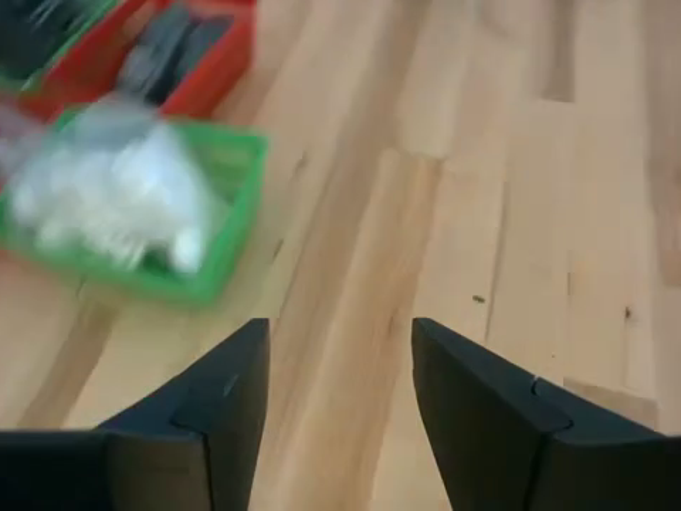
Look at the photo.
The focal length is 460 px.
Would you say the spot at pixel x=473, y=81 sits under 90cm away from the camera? yes
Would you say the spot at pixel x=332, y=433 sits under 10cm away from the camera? no
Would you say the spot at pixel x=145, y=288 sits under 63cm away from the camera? yes
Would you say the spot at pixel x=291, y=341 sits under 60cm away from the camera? yes
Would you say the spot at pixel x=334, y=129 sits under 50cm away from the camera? yes
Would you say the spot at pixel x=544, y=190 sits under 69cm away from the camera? yes
